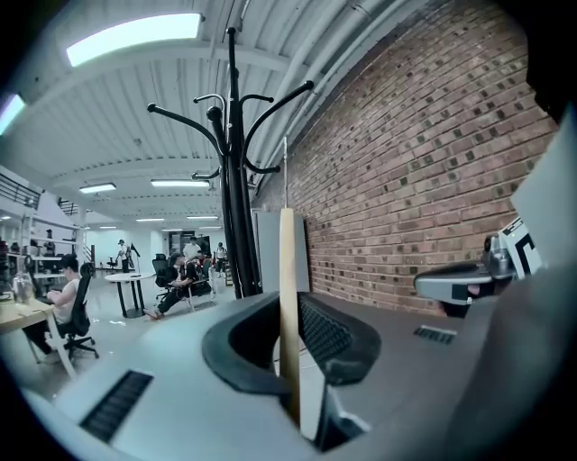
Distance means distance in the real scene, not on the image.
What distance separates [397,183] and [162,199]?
188.19 inches

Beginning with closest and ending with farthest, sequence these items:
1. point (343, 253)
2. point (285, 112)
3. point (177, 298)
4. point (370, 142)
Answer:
1. point (370, 142)
2. point (343, 253)
3. point (285, 112)
4. point (177, 298)

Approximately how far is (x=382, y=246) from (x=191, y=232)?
484.1cm

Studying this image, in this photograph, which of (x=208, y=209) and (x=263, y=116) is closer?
(x=263, y=116)

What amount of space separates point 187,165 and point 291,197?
2.11 meters

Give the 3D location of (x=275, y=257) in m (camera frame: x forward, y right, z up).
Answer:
(1.199, -0.119, -0.257)

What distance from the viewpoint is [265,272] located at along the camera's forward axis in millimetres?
1140

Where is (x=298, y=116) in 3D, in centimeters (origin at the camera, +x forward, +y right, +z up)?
(124.7, 11.2, 125.0)

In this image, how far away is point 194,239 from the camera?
3597 millimetres

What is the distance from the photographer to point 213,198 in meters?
3.51

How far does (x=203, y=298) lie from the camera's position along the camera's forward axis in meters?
2.61

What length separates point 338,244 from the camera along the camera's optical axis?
3.458 ft

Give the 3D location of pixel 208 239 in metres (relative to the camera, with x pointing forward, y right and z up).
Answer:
(3.822, -2.452, -0.324)

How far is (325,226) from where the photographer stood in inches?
46.91

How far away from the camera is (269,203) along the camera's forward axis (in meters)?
2.68

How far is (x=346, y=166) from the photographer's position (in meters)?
0.95

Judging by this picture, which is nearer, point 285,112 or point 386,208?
point 386,208

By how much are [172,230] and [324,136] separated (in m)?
4.84

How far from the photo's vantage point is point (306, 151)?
1.45 metres

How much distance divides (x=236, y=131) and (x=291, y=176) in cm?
161.8

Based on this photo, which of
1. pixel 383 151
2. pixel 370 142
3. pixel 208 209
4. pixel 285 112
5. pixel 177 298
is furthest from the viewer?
pixel 208 209

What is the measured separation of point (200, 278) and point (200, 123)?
2576 millimetres

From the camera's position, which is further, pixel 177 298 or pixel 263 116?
pixel 177 298
